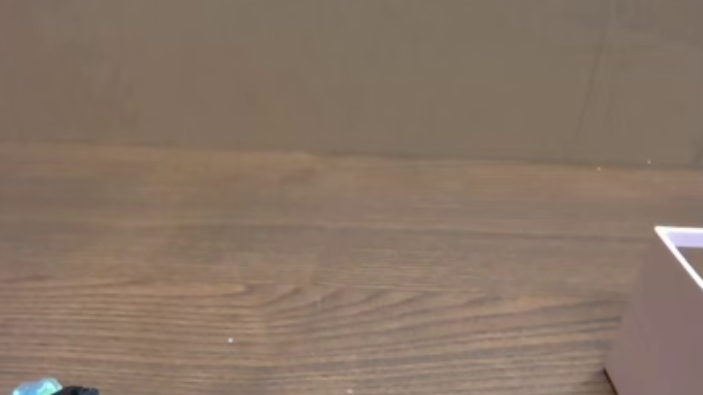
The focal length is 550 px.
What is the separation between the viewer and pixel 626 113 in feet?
1.92

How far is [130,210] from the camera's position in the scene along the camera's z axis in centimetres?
49.3

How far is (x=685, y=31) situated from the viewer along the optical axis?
1.786ft

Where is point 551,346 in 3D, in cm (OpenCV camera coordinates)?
(13.0, 9.7, 34.9)

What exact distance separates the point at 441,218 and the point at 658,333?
0.24 metres

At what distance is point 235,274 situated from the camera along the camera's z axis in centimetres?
41.1

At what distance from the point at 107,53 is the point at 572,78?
1.571ft

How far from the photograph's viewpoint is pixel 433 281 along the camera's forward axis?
41.1 centimetres

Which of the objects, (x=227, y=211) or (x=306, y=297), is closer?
(x=306, y=297)

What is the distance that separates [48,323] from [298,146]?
12.79 inches

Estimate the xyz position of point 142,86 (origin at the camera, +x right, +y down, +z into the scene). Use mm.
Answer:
(-220, -116, 587)

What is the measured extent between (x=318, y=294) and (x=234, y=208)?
0.490 feet

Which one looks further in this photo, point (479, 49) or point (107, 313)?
point (479, 49)

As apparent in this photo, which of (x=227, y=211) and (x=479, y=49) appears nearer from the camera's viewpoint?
(x=227, y=211)

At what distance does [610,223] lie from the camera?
49.6 cm

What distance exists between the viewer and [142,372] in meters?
0.32

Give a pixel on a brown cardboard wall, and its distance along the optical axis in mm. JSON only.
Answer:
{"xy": [328, 39], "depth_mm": 558}

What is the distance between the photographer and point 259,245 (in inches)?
17.61
